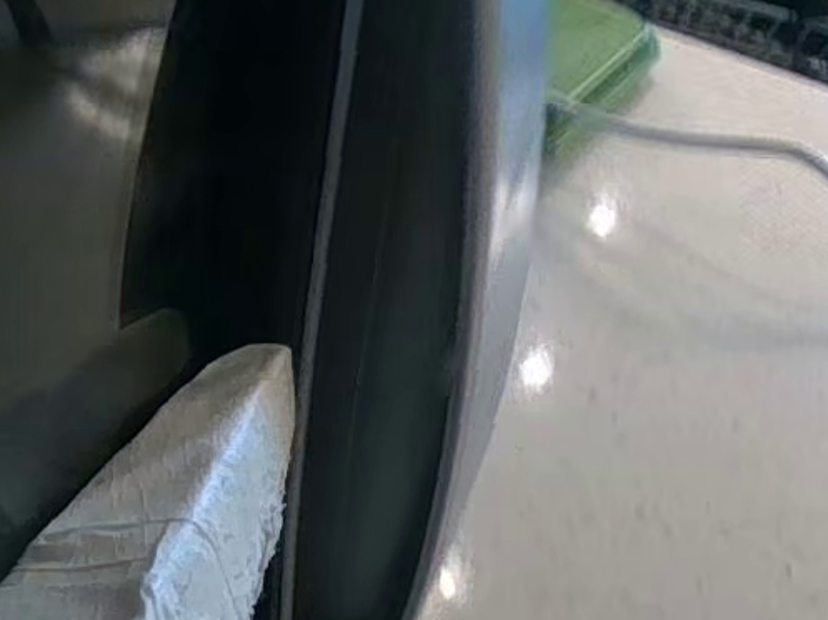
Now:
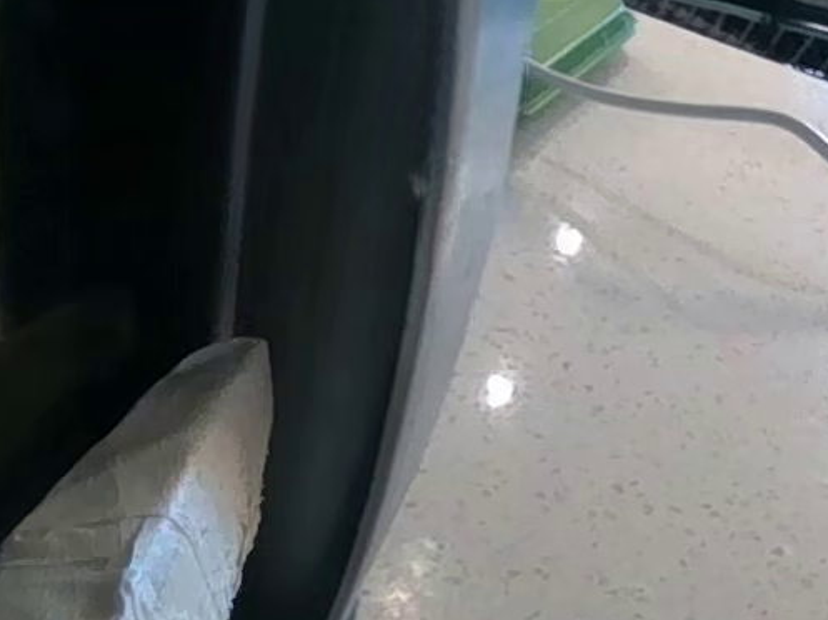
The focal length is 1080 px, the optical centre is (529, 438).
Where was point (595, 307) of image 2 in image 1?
[620, 336]
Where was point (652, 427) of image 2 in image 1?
[671, 453]
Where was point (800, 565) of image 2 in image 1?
[807, 583]
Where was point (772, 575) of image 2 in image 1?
[780, 593]
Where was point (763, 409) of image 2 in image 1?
[776, 432]
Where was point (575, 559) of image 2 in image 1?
[599, 581]
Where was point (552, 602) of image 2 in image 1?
out of view
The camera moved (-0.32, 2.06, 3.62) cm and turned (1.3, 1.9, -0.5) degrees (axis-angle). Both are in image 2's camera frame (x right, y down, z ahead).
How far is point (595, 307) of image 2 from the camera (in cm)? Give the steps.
In image 1: (620, 336)
Lens distortion: small
With the camera's turn undone = (620, 336) rotated by (-1.3, -1.9, 0.5) degrees = (585, 362)
Parallax in y = 362 - 307 = 55 px
Pixels from centre = 362 - 438 = -76 px
Depth = (focal length × move down - pixels from centre × move ahead) / parallax = (1080 × 2.06 - (-76) × 3.62) / 55 = (2224.8 - (-275.12)) / 55 = 2499.92 / 55 = 45.5 cm
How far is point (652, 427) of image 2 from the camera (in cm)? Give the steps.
In image 1: (671, 453)
Lens distortion: small
With the camera's turn undone = (671, 453) rotated by (-1.3, -1.9, 0.5) degrees = (635, 478)
Parallax in y = 478 - 427 = 51 px
Pixels from centre = 478 - 438 = 40 px
Depth = (focal length × move down - pixels from centre × move ahead) / parallax = (1080 × 2.06 - 40 × 3.62) / 51 = (2224.8 - 144.8) / 51 = 2080 / 51 = 40.8 cm
